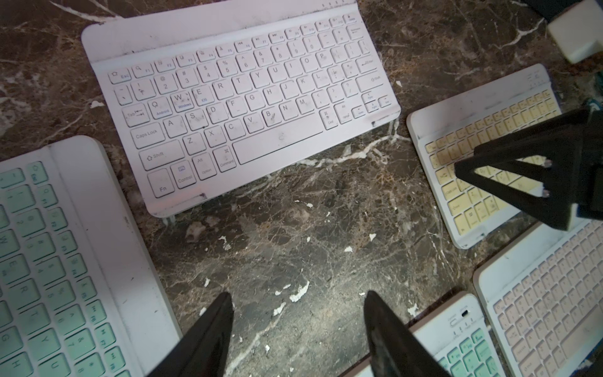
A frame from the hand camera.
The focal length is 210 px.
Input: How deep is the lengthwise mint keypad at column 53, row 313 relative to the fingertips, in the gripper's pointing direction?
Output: 1.1 in more.
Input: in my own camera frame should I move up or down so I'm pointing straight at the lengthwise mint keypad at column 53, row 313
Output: Shift down.
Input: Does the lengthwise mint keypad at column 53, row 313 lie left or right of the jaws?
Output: Hmm, left.
